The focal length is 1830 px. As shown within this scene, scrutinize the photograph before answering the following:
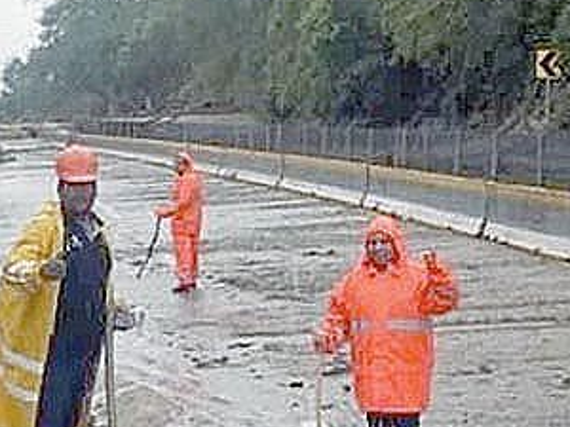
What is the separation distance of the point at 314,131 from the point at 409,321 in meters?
15.9

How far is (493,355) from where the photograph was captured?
45.1 ft

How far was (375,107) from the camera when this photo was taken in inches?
536

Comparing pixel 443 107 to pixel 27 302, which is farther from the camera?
pixel 443 107

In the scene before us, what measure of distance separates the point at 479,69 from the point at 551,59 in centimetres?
125

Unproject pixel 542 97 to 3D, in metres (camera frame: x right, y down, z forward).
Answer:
(1.50, -0.68, 10.76)

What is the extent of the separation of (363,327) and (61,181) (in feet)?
5.49

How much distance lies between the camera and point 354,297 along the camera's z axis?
8636 millimetres

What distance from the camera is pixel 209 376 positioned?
1317cm

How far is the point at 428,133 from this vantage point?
1901 centimetres

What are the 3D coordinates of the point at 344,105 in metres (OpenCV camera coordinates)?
(0.43, -0.77, 13.14)

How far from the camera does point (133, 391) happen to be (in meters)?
12.5

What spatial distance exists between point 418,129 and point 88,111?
496 cm

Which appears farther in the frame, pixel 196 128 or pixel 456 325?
pixel 196 128

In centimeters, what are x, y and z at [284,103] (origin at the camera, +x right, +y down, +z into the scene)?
(-1, -63, 1054)

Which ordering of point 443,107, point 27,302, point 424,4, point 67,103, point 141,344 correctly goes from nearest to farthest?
point 424,4, point 27,302, point 443,107, point 141,344, point 67,103

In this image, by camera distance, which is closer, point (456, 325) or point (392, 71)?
point (392, 71)

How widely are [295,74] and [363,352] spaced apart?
1341 millimetres

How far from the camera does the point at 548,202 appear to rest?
21.7 meters

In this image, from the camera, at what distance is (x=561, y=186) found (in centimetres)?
2162

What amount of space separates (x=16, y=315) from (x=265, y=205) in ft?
83.7

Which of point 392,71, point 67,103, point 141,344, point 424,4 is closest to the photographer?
point 424,4

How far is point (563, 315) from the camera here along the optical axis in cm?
1598
